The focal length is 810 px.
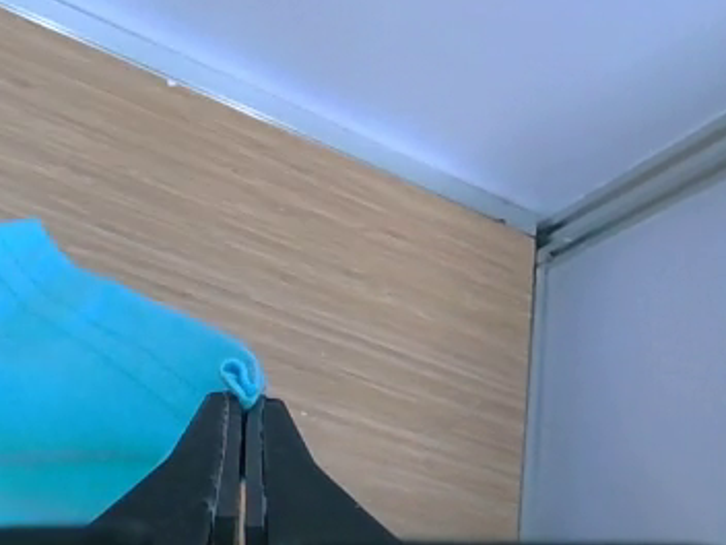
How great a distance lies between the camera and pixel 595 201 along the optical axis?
0.710 meters

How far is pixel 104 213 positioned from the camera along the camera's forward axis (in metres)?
0.521

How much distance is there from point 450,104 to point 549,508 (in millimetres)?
314

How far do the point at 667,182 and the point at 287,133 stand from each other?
0.292 meters

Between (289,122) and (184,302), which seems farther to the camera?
(289,122)

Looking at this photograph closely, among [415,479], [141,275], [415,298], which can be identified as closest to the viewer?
[141,275]

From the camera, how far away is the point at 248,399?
138 millimetres

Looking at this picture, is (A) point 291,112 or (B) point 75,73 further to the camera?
(A) point 291,112

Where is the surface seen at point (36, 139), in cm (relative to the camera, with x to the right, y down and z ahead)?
(-21.5, -8.8, 51.5)

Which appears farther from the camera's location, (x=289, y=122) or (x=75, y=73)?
(x=289, y=122)

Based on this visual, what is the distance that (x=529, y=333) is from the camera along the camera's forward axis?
2.220ft

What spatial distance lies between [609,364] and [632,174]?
153 millimetres

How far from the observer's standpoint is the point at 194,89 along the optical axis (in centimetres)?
59.5

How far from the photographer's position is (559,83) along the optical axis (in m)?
0.604

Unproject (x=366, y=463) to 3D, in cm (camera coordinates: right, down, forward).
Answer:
(0.1, 13.1, 55.5)

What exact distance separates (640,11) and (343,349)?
29.1 cm

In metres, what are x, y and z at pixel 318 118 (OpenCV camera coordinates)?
(-0.036, -0.121, 0.646)

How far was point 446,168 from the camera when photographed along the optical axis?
69.7cm

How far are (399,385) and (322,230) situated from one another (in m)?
0.127

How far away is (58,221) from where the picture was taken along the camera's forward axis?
0.503 m

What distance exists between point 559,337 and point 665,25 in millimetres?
262

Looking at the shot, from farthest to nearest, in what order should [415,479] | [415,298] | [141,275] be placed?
[415,298] → [415,479] → [141,275]

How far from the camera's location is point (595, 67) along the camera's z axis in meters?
0.587
